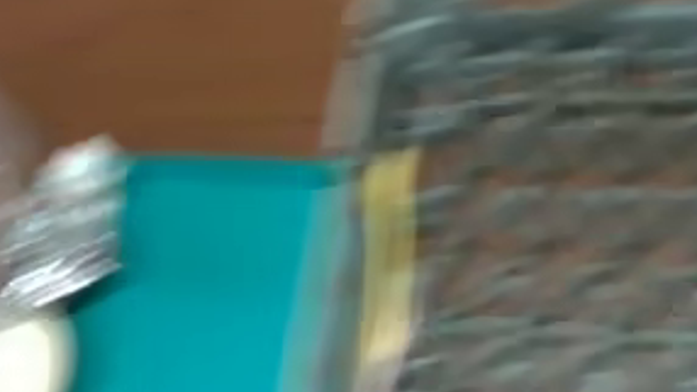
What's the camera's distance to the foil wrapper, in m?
0.600 metres
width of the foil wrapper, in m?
0.081 metres
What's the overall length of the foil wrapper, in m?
0.121 metres
